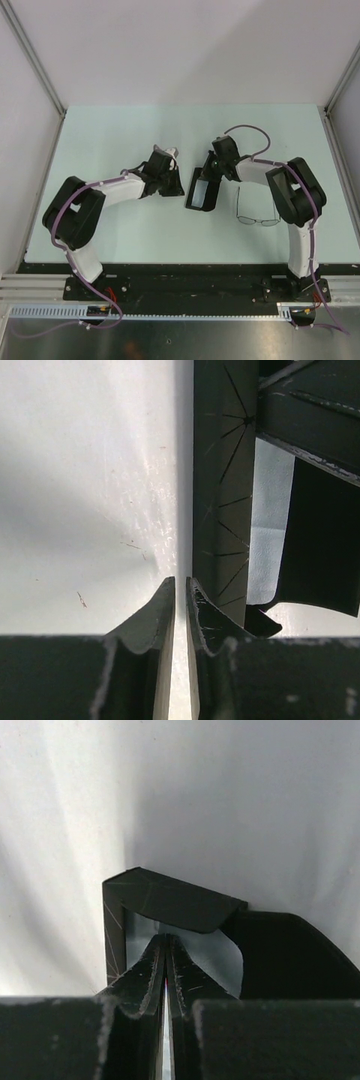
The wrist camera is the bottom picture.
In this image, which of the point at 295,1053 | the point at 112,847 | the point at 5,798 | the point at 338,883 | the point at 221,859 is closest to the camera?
the point at 295,1053

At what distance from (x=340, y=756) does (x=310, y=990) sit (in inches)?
2.78

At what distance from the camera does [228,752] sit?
4.26 inches

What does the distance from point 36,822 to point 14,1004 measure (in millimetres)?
170

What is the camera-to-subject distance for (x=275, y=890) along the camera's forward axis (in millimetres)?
116

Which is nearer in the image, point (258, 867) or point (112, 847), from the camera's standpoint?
point (258, 867)

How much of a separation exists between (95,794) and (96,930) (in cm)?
7.7

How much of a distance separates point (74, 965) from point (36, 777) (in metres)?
0.118

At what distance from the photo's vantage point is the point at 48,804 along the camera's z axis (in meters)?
0.169

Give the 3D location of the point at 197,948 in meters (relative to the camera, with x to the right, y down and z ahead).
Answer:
(0.007, 0.021, 0.141)

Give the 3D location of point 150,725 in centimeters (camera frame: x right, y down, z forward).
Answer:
(-1.1, -6.5, 12.0)

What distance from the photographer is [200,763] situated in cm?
11.5

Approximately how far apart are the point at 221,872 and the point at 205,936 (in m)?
0.029

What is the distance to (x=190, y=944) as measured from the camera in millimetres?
142

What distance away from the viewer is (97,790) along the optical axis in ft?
0.480

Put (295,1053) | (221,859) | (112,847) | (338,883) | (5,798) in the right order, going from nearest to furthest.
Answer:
(295,1053) < (338,883) < (221,859) < (112,847) < (5,798)

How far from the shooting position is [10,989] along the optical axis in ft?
0.957

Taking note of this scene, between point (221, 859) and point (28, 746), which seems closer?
point (221, 859)

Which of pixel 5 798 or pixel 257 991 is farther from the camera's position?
pixel 5 798

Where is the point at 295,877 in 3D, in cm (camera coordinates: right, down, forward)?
(3.9, -0.8, 11.1)

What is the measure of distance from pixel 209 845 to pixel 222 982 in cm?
5.9

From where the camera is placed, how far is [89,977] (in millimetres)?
207

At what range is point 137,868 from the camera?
0.141 m
